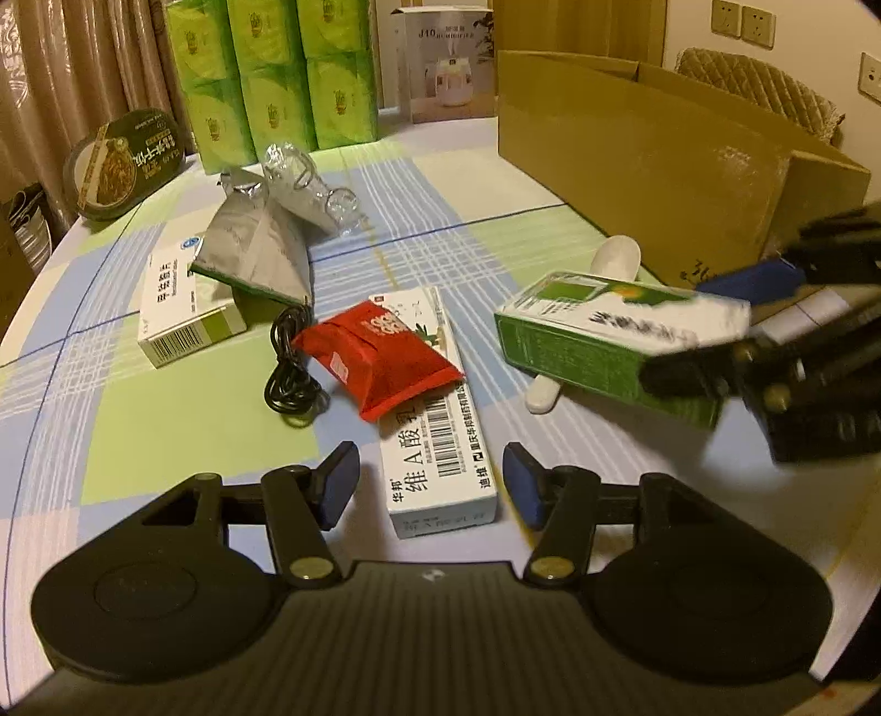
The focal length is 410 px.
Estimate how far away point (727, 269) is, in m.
0.195
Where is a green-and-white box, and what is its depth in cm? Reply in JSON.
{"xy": [617, 347], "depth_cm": 14.9}
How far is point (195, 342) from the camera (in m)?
0.228
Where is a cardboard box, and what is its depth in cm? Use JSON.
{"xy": [634, 160], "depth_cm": 24.1}
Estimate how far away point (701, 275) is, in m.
0.219
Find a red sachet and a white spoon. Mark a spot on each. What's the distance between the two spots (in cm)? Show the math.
Red sachet: pixel (380, 358), depth ≈ 15.1 cm
White spoon: pixel (617, 254), depth ≈ 25.5 cm
Gap across the image ≈ 16.0 cm
Depth gap = 25.5 − 15.1 = 10.4 cm
Distance = √(gap across the image² + depth gap²) = √(16.0² + 10.4²) = 19.1 cm
